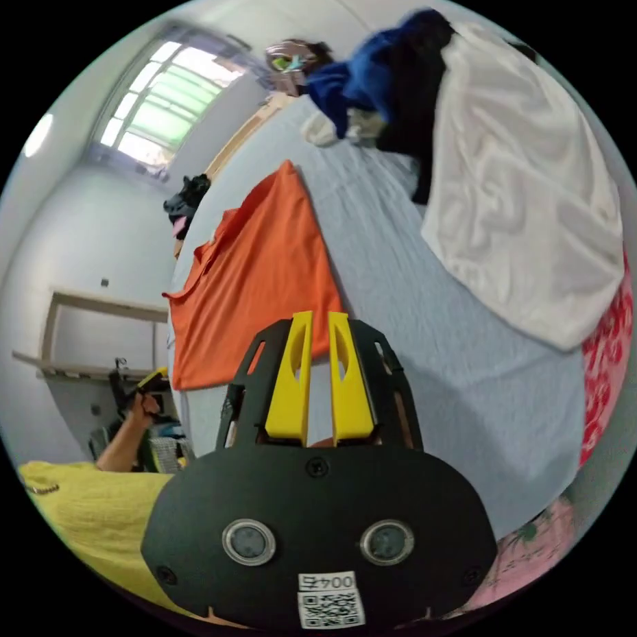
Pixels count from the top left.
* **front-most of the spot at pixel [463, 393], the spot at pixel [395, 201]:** The spot at pixel [463, 393].
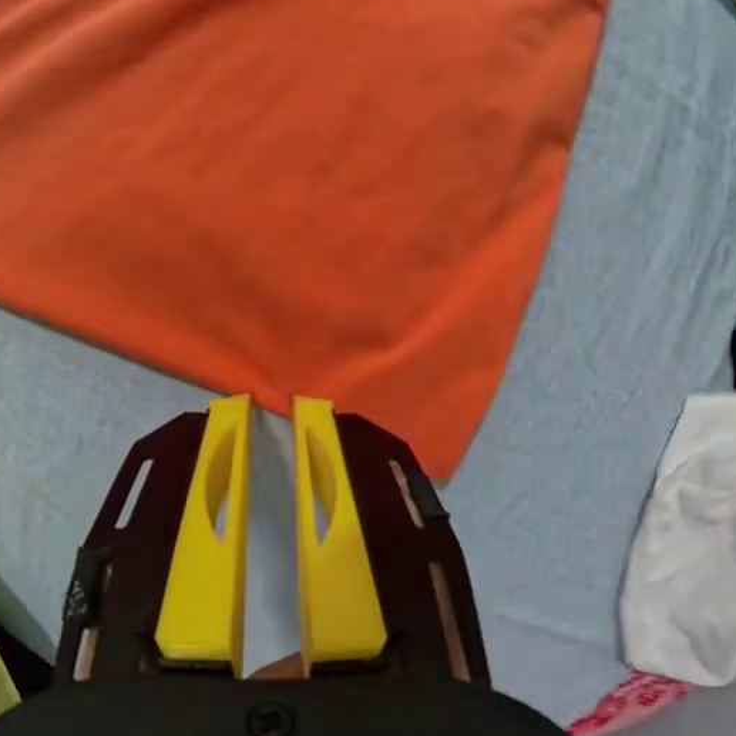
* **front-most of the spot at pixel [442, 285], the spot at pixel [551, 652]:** The spot at pixel [442, 285].
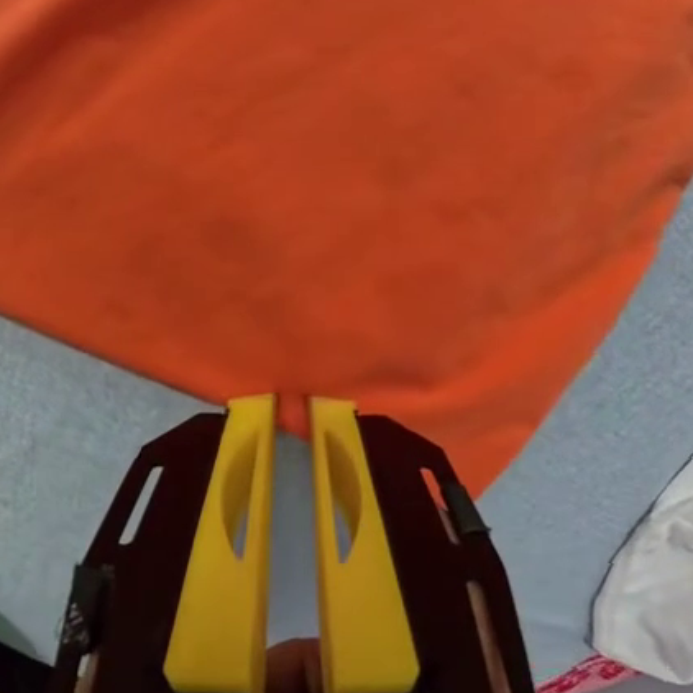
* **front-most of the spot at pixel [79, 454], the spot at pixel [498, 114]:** The spot at pixel [498, 114].
